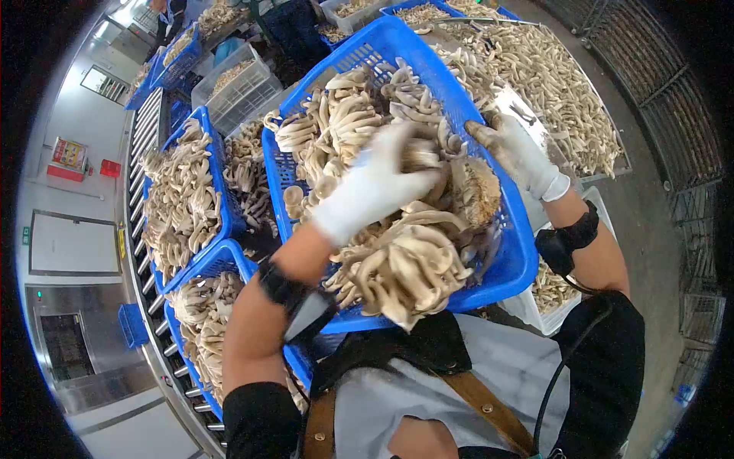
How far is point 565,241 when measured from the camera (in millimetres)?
230

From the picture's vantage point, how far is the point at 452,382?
0.618 ft

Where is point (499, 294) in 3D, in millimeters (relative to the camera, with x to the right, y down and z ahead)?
(174, 81, 288)

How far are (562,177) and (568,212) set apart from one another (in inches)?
1.79

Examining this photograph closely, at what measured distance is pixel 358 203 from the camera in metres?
0.23

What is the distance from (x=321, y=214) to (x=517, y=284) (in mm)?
267

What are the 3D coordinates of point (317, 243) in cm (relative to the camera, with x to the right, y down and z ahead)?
(-5.7, 0.7, 22.8)

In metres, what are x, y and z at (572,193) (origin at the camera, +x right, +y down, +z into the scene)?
(0.247, -0.055, 0.213)

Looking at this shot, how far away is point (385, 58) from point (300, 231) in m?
0.47

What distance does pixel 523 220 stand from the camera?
10.35 inches

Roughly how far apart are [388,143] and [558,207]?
0.23 m

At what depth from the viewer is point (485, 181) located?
0.898 ft

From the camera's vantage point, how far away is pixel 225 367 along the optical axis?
0.20 meters

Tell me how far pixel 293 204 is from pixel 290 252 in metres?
0.15

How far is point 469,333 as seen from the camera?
240mm

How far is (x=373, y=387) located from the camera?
0.22 metres

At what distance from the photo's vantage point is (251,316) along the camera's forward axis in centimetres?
21.9
